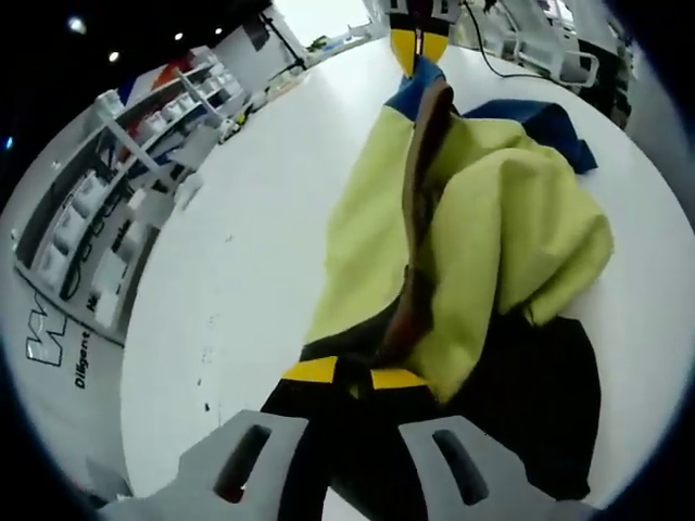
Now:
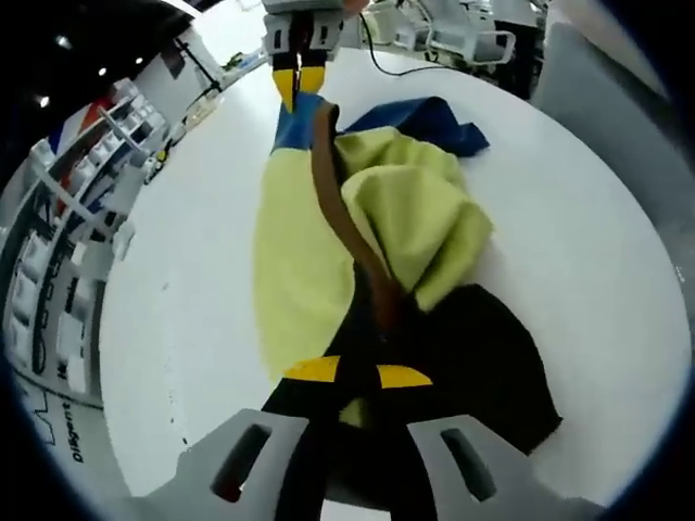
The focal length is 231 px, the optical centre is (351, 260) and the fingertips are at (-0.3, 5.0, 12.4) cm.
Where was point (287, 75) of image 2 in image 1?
[408, 36]
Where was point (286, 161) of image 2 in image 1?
[397, 127]
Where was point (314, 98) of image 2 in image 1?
[434, 68]
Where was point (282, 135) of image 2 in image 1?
[398, 98]
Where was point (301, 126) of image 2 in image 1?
[419, 95]
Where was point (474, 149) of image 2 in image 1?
[585, 167]
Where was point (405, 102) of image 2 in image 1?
[525, 102]
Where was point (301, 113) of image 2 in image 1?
[420, 80]
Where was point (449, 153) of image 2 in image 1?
[569, 164]
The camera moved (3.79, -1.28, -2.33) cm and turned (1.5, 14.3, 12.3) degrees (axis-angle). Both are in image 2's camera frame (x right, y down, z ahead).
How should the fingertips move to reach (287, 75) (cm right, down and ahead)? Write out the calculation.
Same point in image 1: (408, 36)
Lens distortion: too large to triangulate
Estimated depth ≈ 15.3 cm
Right of the camera ≈ -5.9 cm
Down from the camera ≈ -16.8 cm
Offset = (right, down, depth) - fingertips = (-5.9, -16.8, 15.3) - (-0.3, 5.0, 12.4) = (-5.6, -21.8, 2.9) cm
Would closing now pinch that exact spot? no
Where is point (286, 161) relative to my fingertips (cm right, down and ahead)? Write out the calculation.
Same point in image 1: (397, 127)
Lens distortion: too large to triangulate
Estimated depth ≈ 17.0 cm
Right of the camera ≈ -5.3 cm
Down from the camera ≈ -8.0 cm
Offset = (right, down, depth) - fingertips = (-5.3, -8.0, 17.0) - (-0.3, 5.0, 12.4) = (-5.0, -13.0, 4.6) cm
Would closing now pinch that exact spot? no
